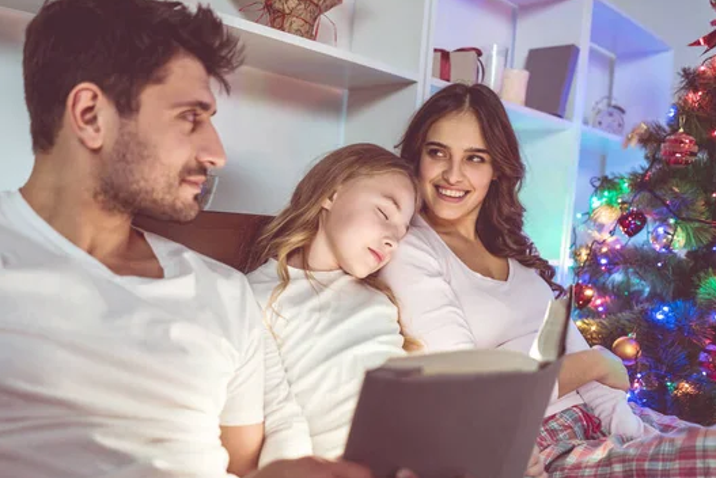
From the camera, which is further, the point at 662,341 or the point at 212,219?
the point at 662,341

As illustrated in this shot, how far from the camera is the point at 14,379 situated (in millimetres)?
694

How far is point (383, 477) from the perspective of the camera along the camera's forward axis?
0.60 m

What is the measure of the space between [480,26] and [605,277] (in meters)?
0.95

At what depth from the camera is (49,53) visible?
0.81 metres

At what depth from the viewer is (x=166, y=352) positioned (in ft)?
2.60

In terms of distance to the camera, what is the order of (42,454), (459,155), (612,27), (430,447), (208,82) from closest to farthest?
(430,447) < (42,454) < (208,82) < (459,155) < (612,27)

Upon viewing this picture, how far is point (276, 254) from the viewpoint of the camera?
125cm

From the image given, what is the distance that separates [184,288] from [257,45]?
73cm

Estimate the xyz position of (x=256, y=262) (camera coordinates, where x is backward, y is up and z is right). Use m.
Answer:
(-1.29, -0.05, -0.20)

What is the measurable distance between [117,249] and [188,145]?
0.54 feet

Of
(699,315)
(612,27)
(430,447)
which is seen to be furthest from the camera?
(612,27)

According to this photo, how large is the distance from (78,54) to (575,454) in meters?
0.97

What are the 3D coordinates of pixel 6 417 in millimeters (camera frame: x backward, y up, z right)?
(-696, -190, -374)

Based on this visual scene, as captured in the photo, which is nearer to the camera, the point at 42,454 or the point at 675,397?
the point at 42,454

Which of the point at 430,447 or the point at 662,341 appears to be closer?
the point at 430,447

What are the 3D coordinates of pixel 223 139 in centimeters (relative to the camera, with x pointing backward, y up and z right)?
(-162, 24, -33)

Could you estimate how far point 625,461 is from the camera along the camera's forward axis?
981 mm

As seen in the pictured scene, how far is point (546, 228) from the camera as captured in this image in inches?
89.5

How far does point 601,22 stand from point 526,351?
1.65m

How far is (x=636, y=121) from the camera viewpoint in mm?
2869

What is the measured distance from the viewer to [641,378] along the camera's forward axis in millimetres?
2041

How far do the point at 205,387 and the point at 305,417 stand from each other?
0.86ft
